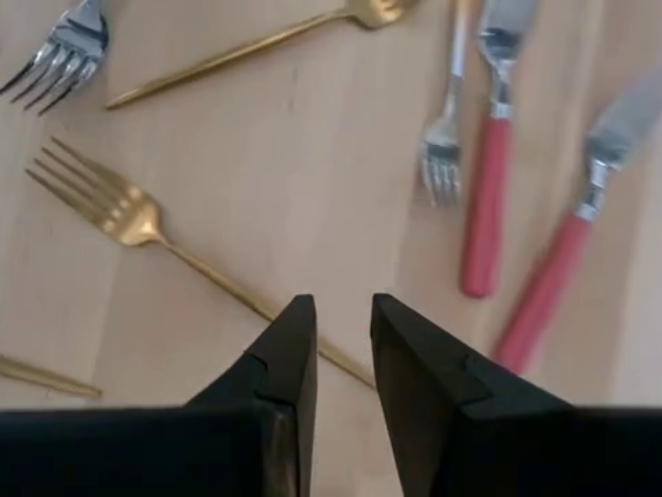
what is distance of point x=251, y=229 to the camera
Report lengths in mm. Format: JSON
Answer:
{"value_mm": 227}
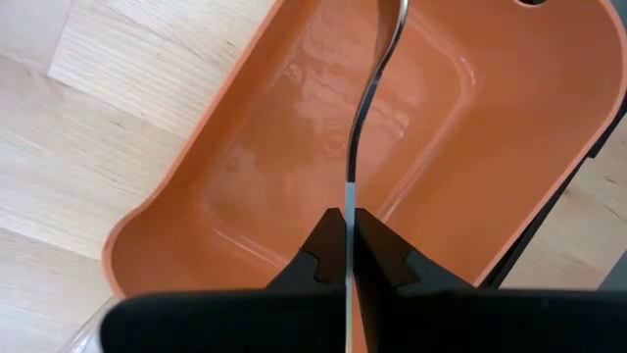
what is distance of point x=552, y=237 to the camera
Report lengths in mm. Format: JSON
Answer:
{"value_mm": 240}
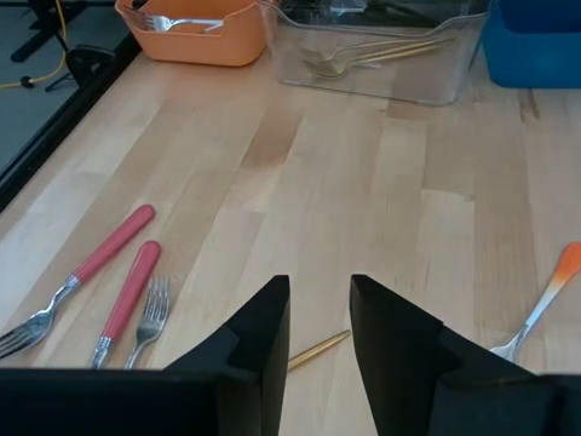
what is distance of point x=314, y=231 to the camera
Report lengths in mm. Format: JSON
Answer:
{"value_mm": 359}
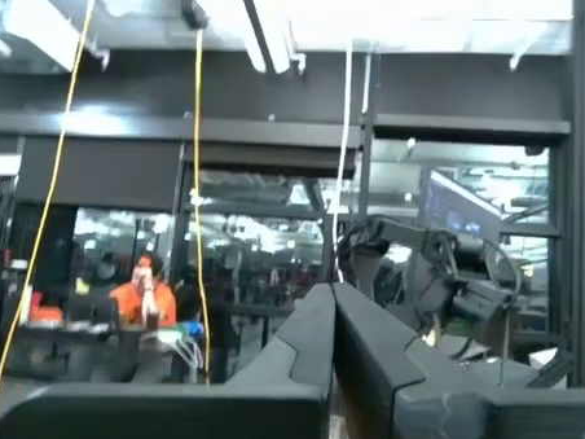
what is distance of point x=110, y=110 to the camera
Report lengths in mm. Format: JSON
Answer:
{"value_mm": 3603}
